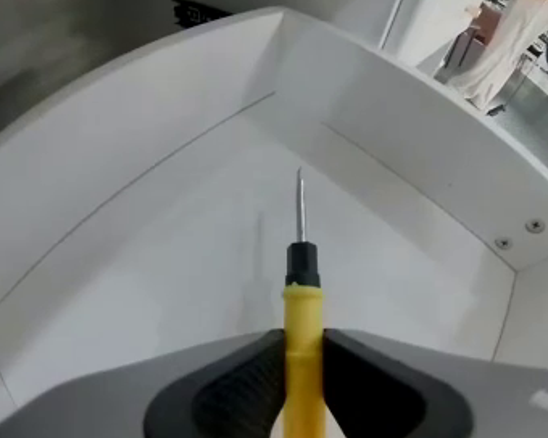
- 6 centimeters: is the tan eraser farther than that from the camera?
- There isn't a tan eraser in this view.
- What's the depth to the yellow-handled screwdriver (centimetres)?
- 9.7 centimeters
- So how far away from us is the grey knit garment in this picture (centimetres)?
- This photo doesn't show any grey knit garment.
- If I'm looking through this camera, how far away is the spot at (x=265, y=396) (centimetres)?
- 8.7 centimeters
